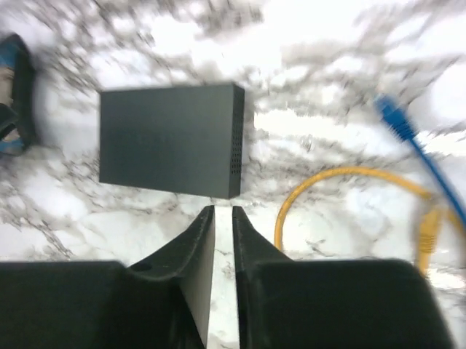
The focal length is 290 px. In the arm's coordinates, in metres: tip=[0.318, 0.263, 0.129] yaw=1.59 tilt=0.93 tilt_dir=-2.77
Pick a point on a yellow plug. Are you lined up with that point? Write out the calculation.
Yellow plug: at (431, 223)
Spot straight below the gripper: (282, 195)
Error right in the picture ~ 0.109 m
Error up in the picture ~ -0.016 m
Picture right, in the arm's axes = (cos(yaw), sin(yaw)) = (cos(1.59), sin(1.59)) = (-0.019, 1.000)
Picture up, in the arm's axes = (-sin(yaw), cos(yaw)) = (-1.000, -0.019)
Move = error right * picture right + error up * picture up = 0.109 * (-0.019, 1.000) + (-0.016) * (-1.000, -0.019) = (0.014, 0.109) m
Goal = tip + move = (0.318, 0.263) + (0.014, 0.109) = (0.332, 0.372) m
Distance to move = sqrt(0.014**2 + 0.109**2) = 0.110 m
Lined up (within 0.02 m)? 0.110 >= 0.02, so no
